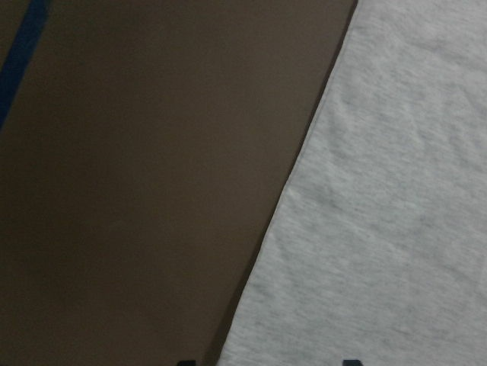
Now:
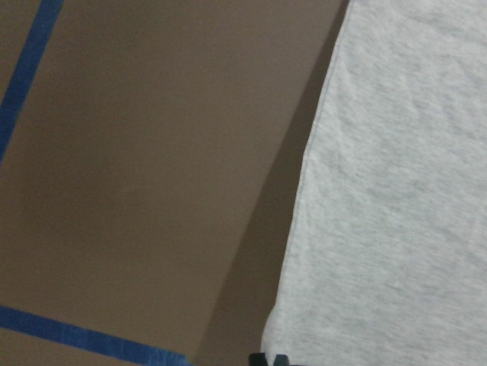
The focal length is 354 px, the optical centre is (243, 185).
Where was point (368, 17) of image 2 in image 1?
[369, 44]
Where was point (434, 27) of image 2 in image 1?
[437, 54]
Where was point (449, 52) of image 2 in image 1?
[453, 81]
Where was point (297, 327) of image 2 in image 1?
out of view
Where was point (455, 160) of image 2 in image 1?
[462, 194]
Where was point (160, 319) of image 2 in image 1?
out of view
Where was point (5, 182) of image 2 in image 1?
out of view
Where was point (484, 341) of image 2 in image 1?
out of view
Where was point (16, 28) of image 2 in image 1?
out of view
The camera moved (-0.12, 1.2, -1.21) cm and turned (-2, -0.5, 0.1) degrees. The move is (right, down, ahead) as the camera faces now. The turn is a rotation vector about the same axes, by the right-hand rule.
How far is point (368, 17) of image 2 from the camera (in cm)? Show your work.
Same point in image 1: (369, 44)
Lens distortion: small
Corrected for the turn = (369, 44) rotated by (2, 0.5, -0.1) degrees = (374, 29)
Disparity in y = 29 − 17 = 12 px
Pixels from centre = 29 − 185 = -156 px
Depth = (focal length × move down − pixels from centre × move ahead) / disparity = (354 × 1.2 − (-156) × (-1.21)) / 12 = (424.8 − 188.76) / 12 = 236.04 / 12 = 19.7 cm
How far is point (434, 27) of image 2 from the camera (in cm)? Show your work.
Same point in image 1: (437, 54)
Lens distortion: small
Corrected for the turn = (437, 54) rotated by (2, 0.5, -0.1) degrees = (444, 39)
Disparity in y = 39 − 27 = 12 px
Pixels from centre = 39 − 185 = -146 px
Depth = (focal length × move down − pixels from centre × move ahead) / disparity = (354 × 1.2 − (-146) × (-1.21)) / 12 = (424.8 − 176.66) / 12 = 248.14 / 12 = 20.7 cm
